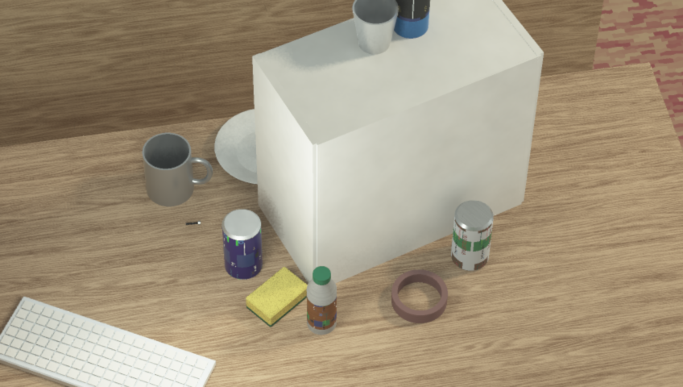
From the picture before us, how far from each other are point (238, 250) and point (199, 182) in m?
0.219

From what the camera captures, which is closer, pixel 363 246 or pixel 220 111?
pixel 363 246

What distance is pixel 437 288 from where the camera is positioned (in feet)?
10.774

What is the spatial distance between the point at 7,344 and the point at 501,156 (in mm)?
892

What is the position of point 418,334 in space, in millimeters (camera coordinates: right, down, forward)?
(130, 238, 3234)

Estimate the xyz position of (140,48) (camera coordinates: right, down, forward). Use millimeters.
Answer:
(-399, -287, 3794)

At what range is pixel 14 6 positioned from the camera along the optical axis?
3.640m

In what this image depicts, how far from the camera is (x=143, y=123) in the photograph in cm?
397.0

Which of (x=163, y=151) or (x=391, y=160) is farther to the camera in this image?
(x=163, y=151)

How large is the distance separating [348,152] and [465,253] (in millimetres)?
356

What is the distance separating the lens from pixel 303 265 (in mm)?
3285

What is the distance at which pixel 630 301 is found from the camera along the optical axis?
3.280m

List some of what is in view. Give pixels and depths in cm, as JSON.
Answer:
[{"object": "mug", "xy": [171, 169], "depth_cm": 331.9}, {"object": "sponge", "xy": [277, 297], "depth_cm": 324.3}]

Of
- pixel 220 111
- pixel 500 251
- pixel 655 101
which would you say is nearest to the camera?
pixel 500 251

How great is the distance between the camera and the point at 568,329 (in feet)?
10.639

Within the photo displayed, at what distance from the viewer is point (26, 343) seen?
125.77 inches

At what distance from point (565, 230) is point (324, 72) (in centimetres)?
57.9

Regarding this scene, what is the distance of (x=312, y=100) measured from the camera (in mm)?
3039
